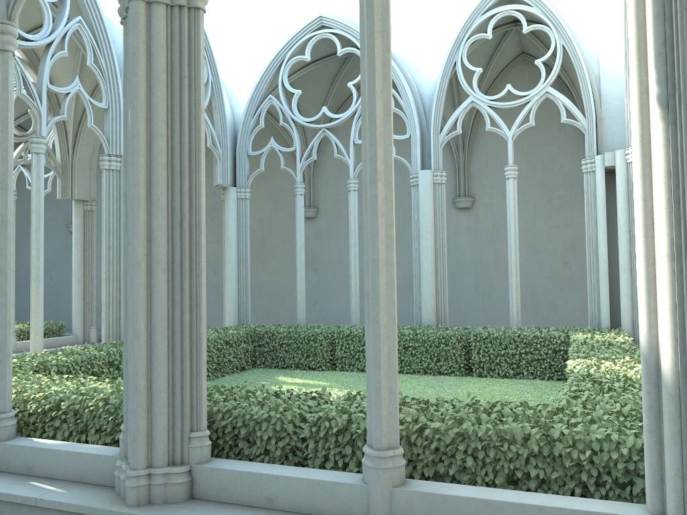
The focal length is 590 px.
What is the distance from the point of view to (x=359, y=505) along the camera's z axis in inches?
144

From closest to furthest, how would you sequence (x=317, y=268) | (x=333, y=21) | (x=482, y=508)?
1. (x=482, y=508)
2. (x=333, y=21)
3. (x=317, y=268)

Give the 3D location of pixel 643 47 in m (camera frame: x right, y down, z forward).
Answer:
(1.60, -1.13, 3.19)

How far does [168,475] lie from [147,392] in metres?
0.58

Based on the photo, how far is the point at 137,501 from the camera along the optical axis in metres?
3.97

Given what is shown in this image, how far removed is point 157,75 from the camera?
417 centimetres

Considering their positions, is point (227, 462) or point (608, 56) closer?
point (227, 462)

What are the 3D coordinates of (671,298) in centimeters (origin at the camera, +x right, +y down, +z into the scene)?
(166, 21, 301)

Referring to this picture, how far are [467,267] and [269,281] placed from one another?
6.08 metres

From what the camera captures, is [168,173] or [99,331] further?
[99,331]

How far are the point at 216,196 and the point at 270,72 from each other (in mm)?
6355

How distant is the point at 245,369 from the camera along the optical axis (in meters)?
12.1

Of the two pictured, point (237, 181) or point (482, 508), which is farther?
point (237, 181)

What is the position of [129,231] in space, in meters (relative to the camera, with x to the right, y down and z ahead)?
(-1.52, -0.18, 4.21)

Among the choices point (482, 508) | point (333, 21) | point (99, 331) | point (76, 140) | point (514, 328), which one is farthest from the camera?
point (99, 331)

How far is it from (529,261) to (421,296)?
190 inches

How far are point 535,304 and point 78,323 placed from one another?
1177 cm

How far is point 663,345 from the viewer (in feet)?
10.0

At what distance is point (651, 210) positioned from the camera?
124 inches

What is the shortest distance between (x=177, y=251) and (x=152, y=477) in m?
1.55

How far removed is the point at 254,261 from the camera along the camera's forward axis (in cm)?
1850

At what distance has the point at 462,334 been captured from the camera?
1092cm

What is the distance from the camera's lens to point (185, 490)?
4047mm
